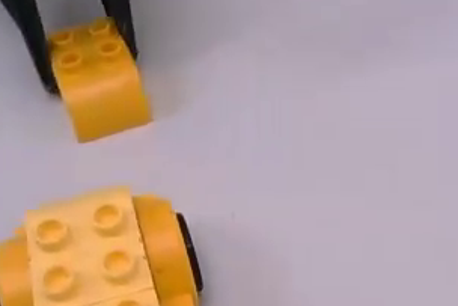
I'm curious how wide the yellow block near (94,67) is. Use centimetres.
Answer: 3.1 cm
What's the camera's distance to the yellow block near (94,67) in centimetres?
Answer: 23.8 cm
